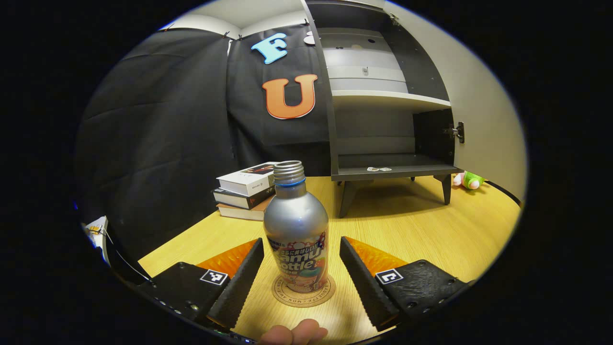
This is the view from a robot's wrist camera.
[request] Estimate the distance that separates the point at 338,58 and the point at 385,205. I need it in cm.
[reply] approx. 65.1 centimeters
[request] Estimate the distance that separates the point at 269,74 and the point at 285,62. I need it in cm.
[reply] approx. 12.9 centimeters
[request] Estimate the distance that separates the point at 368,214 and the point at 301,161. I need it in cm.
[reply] approx. 47.2 centimeters
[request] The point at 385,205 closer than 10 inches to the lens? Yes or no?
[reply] no
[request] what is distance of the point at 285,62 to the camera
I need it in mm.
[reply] approx. 659 millimeters
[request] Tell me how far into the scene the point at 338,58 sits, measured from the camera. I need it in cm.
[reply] approx. 45.0 centimeters
